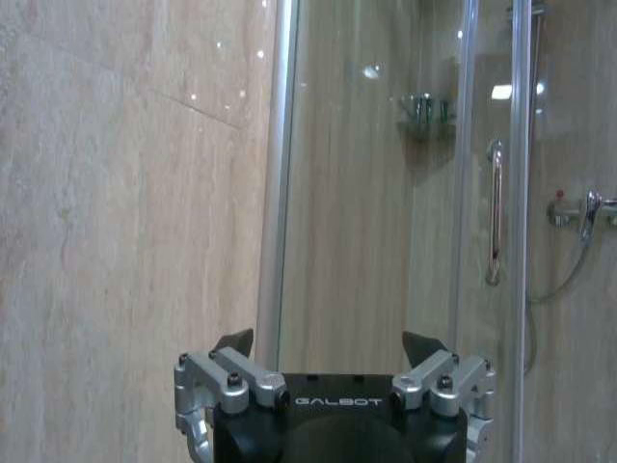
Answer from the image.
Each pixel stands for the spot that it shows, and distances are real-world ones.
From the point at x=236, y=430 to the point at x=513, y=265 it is 0.467 m.
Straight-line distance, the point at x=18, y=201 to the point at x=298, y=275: 0.519 m.
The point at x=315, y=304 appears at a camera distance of 0.846 m.
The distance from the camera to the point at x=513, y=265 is 0.453 m.
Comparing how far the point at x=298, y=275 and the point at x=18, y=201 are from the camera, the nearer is the point at x=18, y=201.
